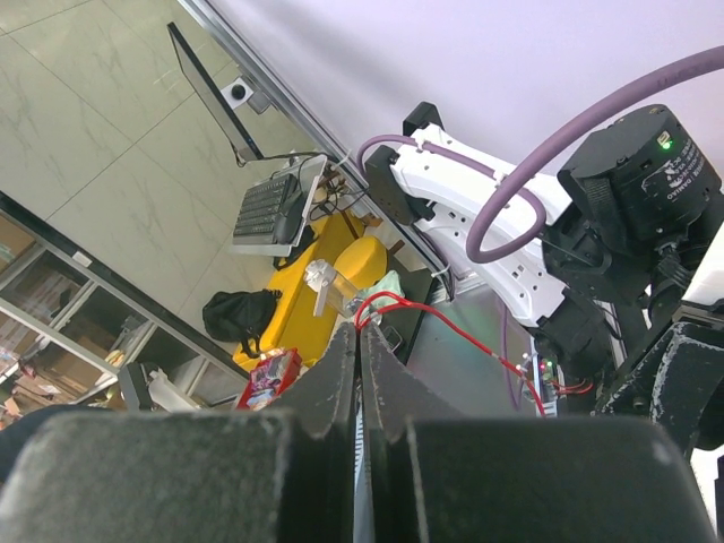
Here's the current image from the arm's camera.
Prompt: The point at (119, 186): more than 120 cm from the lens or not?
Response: yes

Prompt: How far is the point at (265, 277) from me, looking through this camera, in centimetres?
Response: around 307 cm

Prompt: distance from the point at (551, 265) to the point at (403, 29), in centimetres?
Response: around 48 cm

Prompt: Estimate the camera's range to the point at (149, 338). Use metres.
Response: around 2.50 m

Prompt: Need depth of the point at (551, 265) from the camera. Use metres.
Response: around 0.35 m

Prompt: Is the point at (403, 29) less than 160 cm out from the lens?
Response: yes

